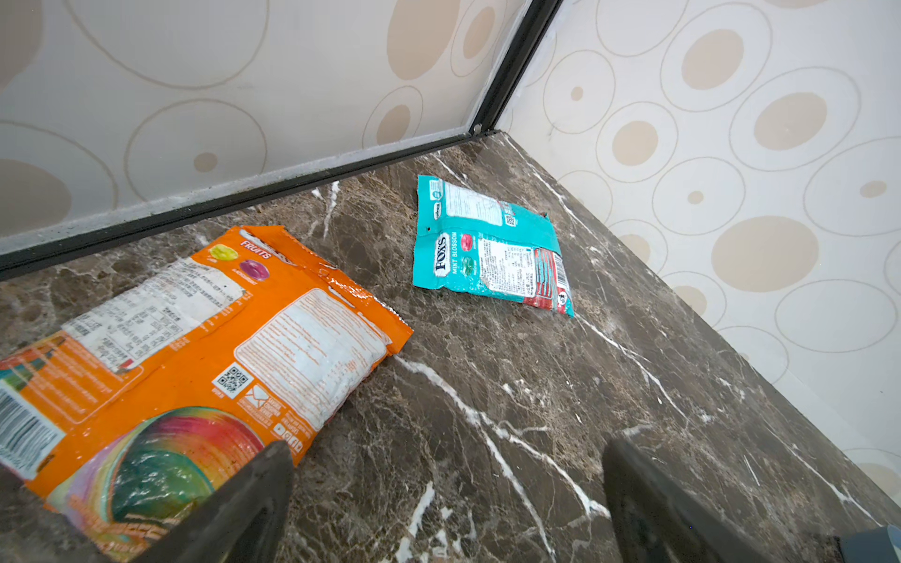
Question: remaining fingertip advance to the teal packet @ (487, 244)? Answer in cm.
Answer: 21.8 centimetres

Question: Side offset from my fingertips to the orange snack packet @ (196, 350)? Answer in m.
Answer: left 0.116 metres

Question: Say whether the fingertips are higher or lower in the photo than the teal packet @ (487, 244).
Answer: lower

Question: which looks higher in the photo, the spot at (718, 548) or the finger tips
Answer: the finger tips

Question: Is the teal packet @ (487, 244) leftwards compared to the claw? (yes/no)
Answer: no

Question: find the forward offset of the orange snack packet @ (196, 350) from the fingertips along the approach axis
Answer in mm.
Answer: 54 millimetres

